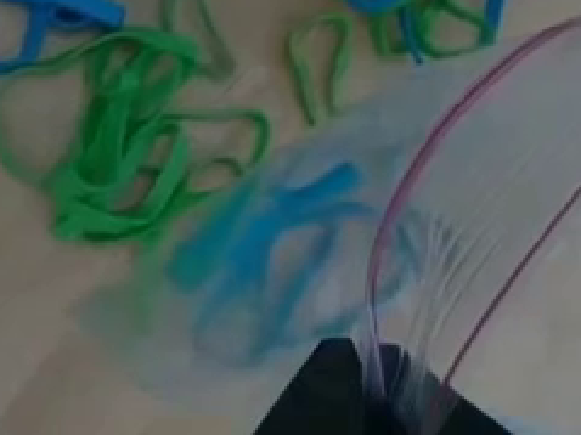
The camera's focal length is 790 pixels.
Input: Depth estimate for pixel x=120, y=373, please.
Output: About 26.6 cm.
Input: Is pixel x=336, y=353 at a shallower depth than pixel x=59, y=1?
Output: Yes.
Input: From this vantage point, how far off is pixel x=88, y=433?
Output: About 26.3 cm.
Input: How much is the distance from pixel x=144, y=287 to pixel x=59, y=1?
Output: About 9.6 cm.
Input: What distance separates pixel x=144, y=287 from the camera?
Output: About 26.7 cm.
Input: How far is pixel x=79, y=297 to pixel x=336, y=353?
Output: About 18.0 cm.
